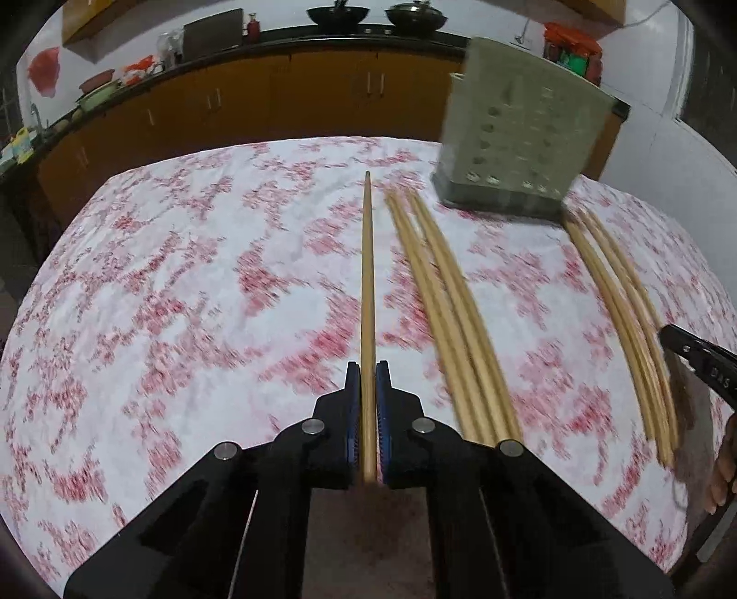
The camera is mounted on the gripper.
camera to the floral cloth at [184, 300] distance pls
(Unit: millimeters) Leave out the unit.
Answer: 152
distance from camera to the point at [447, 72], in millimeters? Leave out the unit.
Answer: 957
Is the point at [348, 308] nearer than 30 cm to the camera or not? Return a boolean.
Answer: True
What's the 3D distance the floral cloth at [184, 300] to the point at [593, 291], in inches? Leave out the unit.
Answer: 11.8
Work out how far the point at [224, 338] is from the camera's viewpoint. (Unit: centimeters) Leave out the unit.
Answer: 13.9
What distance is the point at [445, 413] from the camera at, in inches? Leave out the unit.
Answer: 4.8
